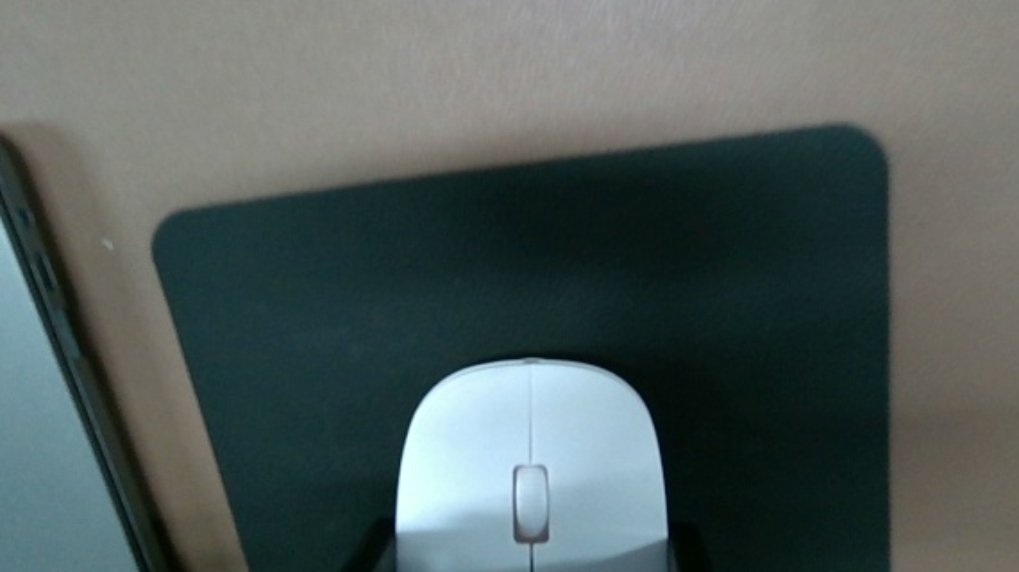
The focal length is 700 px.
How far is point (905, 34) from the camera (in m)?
0.138
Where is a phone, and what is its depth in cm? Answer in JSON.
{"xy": [90, 571], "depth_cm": 16.8}
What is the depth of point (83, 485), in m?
0.161
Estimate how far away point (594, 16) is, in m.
0.139
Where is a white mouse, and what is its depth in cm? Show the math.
Location: (530, 483)
Edges: (397, 537), (665, 537)
Size in pixels = 665 - 397 = 268 px
True size ≈ 5.7 cm
Depth = focal length * true size / size in pixels = 700 * 5.7 / 268 = 14.9 cm
